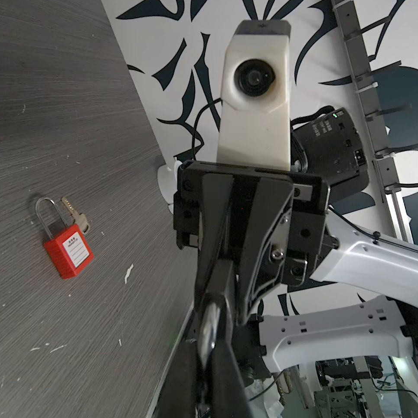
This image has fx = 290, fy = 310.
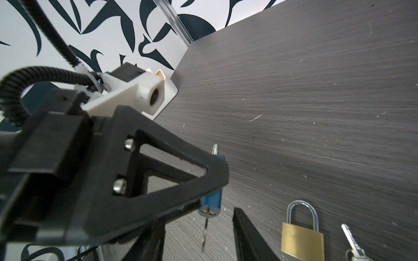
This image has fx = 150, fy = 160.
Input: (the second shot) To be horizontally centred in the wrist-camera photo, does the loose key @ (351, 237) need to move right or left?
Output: left
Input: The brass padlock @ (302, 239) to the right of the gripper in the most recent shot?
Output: Yes
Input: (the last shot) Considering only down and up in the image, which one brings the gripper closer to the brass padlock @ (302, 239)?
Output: down
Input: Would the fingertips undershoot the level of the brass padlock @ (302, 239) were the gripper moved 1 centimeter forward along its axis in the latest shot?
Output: Yes
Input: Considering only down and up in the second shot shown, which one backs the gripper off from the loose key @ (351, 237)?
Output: up
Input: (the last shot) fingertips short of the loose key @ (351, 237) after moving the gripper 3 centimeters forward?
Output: No
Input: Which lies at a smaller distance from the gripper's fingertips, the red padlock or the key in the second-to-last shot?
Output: red padlock
